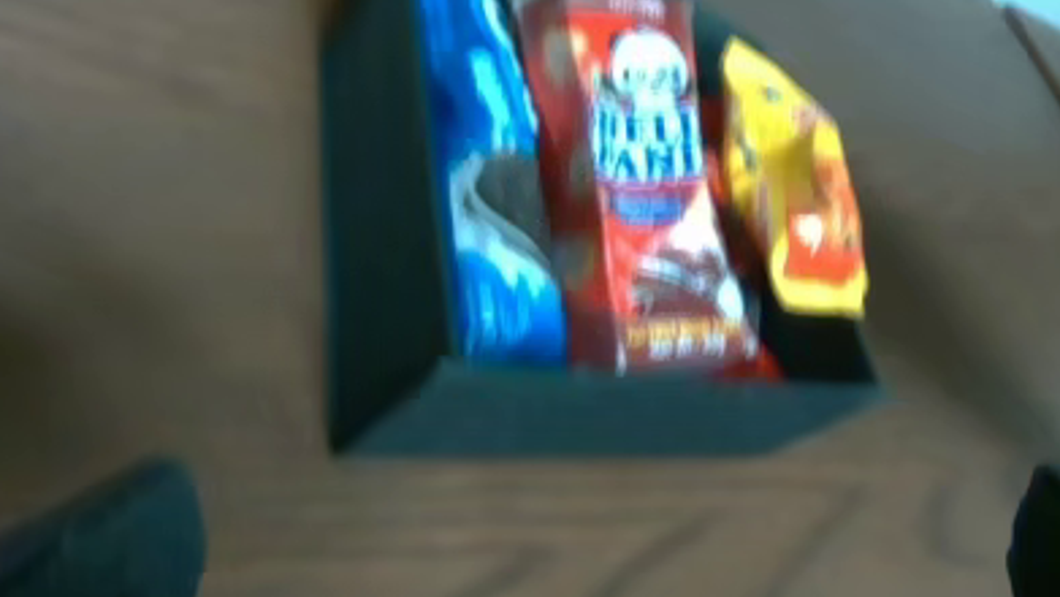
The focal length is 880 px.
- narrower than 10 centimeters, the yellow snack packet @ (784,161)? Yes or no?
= yes
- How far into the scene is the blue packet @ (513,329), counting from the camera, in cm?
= 25.8
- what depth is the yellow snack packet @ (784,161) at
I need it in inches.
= 14.4
